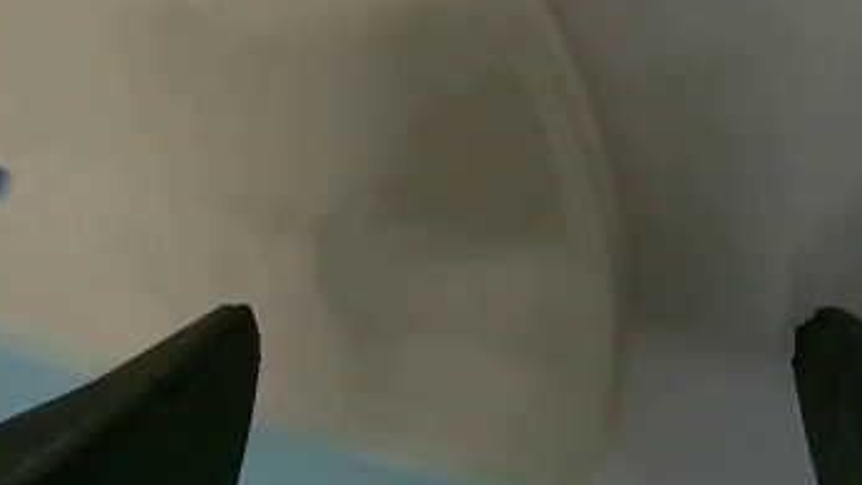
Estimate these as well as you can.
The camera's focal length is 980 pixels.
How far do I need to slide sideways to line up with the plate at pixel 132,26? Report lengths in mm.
66 millimeters to the left

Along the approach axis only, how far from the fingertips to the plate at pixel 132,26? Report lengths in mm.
47 millimeters

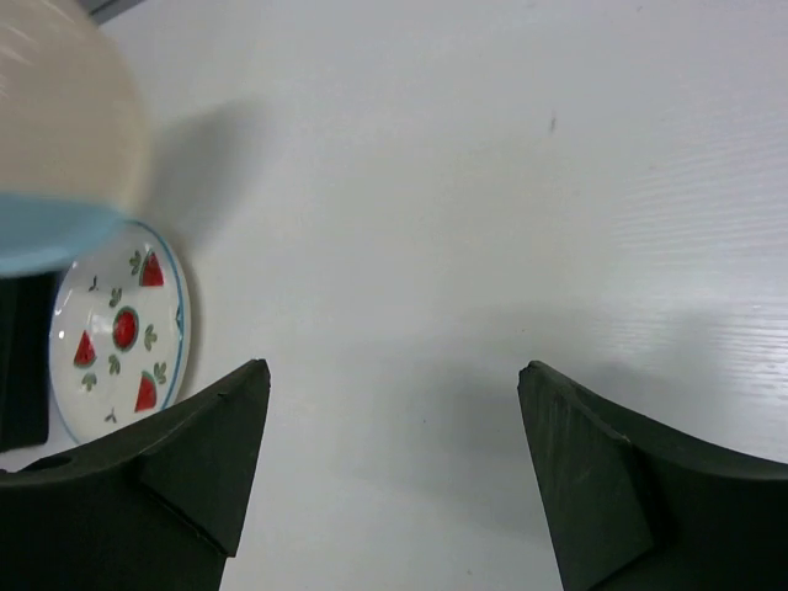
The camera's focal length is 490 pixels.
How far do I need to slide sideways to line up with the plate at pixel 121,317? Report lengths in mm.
245 millimeters to the left

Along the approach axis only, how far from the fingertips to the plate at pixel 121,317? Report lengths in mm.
189 millimeters

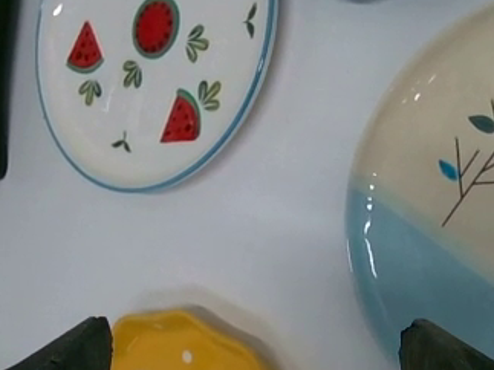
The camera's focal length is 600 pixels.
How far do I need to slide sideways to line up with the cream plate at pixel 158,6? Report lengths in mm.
64 millimeters to the left

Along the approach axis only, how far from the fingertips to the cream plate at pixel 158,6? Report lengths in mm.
286 millimeters

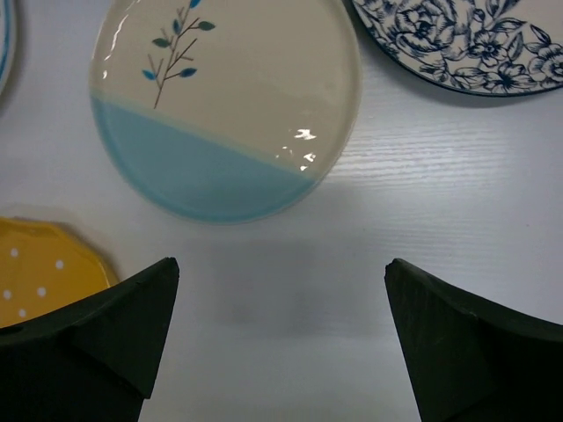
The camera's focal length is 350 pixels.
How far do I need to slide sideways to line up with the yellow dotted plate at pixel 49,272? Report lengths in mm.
201 millimeters to the left

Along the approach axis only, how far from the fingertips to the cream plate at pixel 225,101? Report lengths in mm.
155 millimeters

